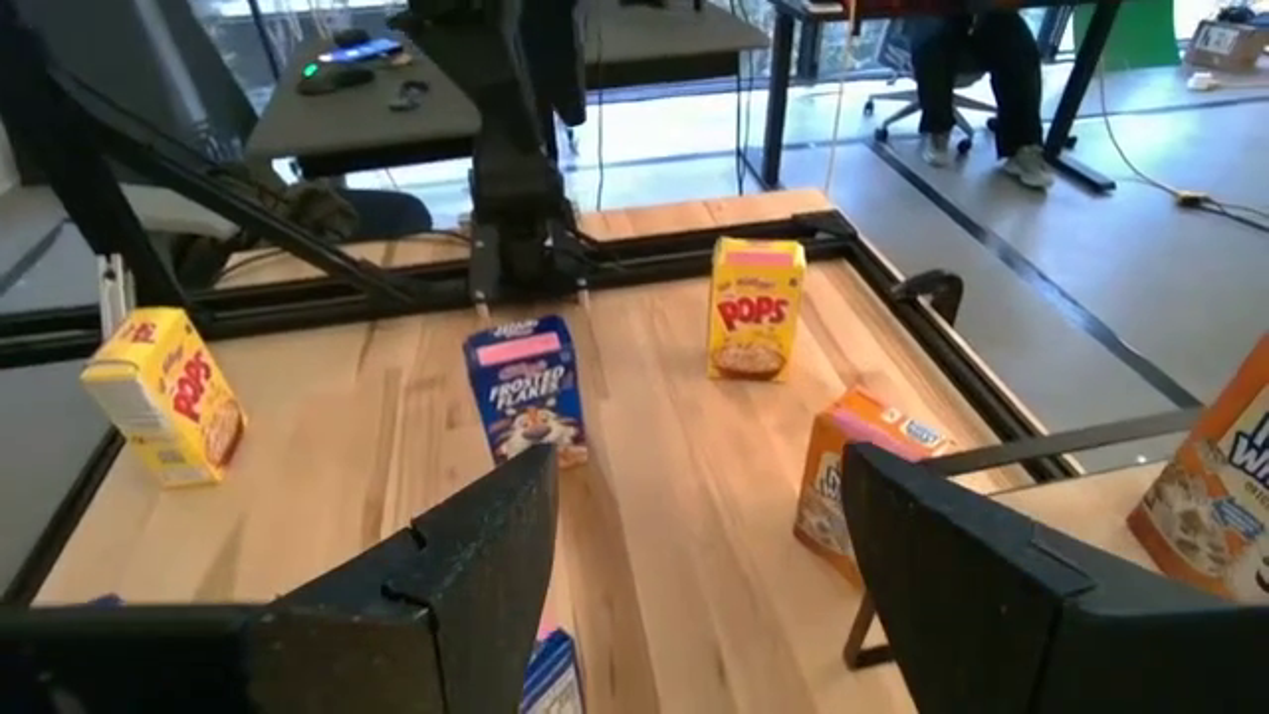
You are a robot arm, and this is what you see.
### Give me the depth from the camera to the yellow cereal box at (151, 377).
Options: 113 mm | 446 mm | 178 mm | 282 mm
446 mm

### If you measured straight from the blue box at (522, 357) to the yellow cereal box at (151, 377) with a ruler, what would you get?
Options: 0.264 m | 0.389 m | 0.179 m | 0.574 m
0.264 m

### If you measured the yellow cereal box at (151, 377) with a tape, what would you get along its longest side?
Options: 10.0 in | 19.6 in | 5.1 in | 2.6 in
5.1 in

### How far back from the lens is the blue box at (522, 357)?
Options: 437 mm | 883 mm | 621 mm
437 mm

